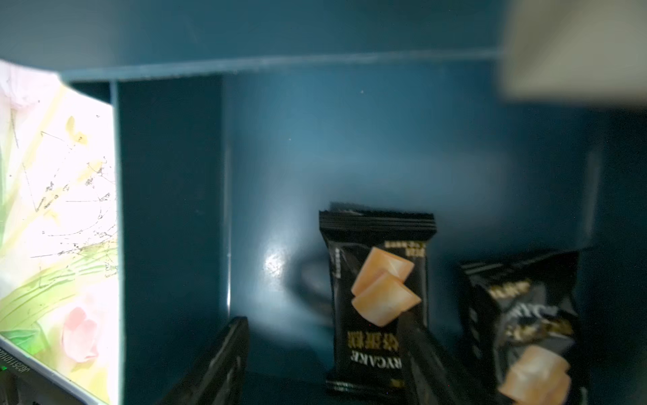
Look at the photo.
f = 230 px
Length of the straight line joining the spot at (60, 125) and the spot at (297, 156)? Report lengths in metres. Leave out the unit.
0.287
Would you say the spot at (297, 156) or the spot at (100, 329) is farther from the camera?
spot at (100, 329)
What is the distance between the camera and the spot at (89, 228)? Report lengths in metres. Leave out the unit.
0.230
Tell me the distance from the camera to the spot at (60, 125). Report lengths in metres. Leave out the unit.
0.235
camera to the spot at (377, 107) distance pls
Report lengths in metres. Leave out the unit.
0.114
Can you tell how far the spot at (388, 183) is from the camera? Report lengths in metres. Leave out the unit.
0.119
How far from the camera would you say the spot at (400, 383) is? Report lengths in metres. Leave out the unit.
0.122
